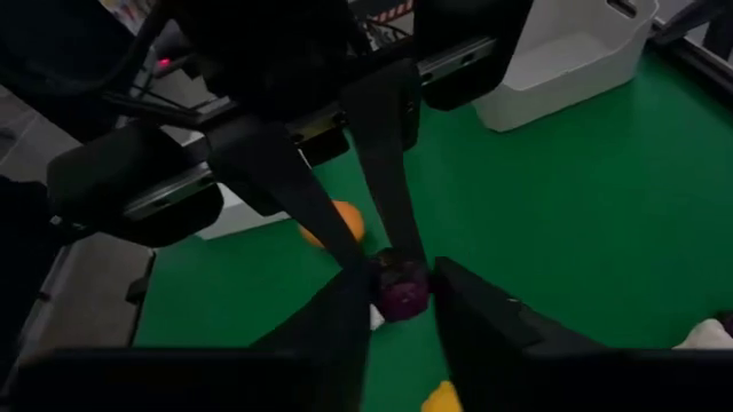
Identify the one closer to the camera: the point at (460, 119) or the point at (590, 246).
the point at (590, 246)
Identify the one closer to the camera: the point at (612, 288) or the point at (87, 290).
the point at (612, 288)
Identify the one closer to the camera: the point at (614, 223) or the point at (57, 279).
the point at (614, 223)
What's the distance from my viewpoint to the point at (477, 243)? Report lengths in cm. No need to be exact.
about 38cm
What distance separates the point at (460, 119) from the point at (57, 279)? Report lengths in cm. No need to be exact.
about 256cm
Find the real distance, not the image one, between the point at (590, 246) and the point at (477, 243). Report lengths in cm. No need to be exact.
about 10cm
